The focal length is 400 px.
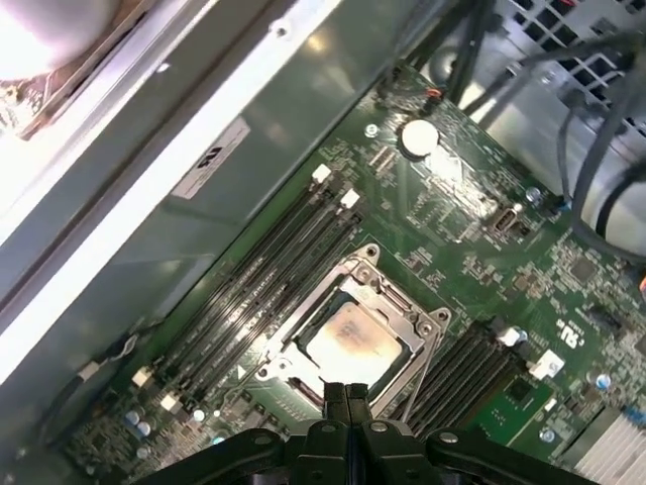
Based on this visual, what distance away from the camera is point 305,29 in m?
0.08

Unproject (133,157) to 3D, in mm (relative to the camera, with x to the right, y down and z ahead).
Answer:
(-39, -19, 82)

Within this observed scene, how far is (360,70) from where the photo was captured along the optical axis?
18.9 centimetres

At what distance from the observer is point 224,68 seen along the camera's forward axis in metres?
0.08

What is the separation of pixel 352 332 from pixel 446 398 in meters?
0.07

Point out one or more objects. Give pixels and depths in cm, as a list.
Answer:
- cpu (353, 338): 22.3 cm
- cover (389, 296): 22.6 cm

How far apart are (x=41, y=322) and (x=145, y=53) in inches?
9.10

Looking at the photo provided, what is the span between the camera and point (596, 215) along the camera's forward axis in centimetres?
24.2

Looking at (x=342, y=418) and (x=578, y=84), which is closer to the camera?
(x=342, y=418)

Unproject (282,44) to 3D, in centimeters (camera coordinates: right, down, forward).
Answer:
(-0.8, -4.2, 8.3)

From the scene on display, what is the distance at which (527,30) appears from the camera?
233mm

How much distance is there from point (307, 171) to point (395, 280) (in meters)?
0.08

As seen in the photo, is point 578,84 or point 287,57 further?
point 578,84

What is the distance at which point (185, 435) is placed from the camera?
232 millimetres

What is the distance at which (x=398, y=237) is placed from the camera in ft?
0.76

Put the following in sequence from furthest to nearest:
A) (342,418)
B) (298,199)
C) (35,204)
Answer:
(298,199)
(342,418)
(35,204)

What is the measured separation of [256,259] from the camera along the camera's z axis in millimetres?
230

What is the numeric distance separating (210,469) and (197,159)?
0.221 feet
